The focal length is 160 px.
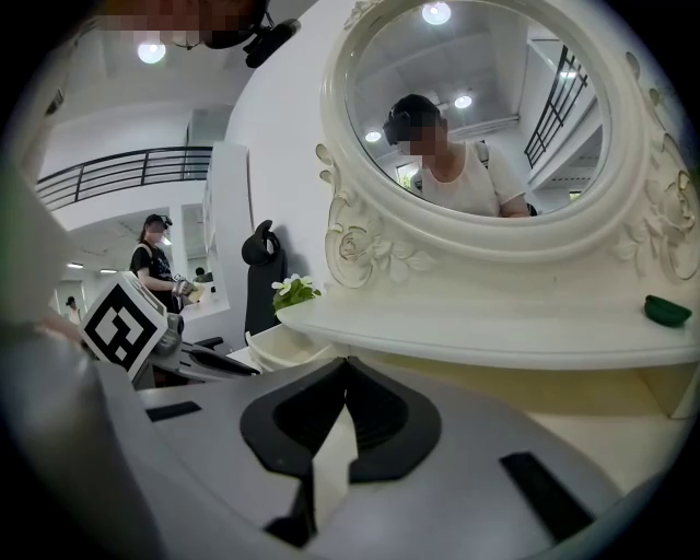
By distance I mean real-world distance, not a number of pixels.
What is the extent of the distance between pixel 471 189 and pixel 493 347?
0.198 metres

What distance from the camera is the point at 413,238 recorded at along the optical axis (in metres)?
0.226

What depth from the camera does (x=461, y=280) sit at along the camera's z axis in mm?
194

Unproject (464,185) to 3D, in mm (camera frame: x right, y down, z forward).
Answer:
(155, -125, 185)

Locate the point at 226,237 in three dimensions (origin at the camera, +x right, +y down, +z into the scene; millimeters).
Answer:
(-776, -238, 869)

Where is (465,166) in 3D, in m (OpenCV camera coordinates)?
(0.157, -0.152, 0.177)

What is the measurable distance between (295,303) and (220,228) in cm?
92.8

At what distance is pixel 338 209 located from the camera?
0.999 feet

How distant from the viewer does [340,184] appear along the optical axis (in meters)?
0.288

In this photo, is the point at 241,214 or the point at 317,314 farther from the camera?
the point at 241,214

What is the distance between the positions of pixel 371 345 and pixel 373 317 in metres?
0.057

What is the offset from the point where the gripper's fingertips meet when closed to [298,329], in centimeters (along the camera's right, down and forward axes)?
(-6.6, 2.0, 10.7)

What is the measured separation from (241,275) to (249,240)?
1.268 feet

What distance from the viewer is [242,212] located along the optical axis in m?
0.942

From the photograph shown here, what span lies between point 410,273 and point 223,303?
50.06 inches

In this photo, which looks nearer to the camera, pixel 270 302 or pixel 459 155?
pixel 459 155

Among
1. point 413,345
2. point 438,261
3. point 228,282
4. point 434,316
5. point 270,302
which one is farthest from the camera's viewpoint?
point 228,282

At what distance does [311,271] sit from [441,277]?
44.7 cm

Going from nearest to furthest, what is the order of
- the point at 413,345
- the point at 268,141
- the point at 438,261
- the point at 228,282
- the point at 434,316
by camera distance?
the point at 413,345 → the point at 434,316 → the point at 438,261 → the point at 268,141 → the point at 228,282

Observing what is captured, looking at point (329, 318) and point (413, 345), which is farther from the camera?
point (329, 318)

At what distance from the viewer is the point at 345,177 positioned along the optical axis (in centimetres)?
27.2

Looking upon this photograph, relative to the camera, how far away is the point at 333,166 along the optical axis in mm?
287

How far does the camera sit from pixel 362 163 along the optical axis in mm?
238

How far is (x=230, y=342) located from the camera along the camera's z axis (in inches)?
32.89

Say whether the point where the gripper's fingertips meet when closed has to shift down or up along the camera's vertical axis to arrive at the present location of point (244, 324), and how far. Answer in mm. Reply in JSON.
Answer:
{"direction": "down", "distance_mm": 250}

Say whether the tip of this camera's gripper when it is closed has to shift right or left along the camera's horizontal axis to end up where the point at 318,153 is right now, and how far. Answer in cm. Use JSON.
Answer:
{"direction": "left", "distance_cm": 6.4}

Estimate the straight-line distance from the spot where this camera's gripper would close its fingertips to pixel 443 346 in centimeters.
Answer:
7.9
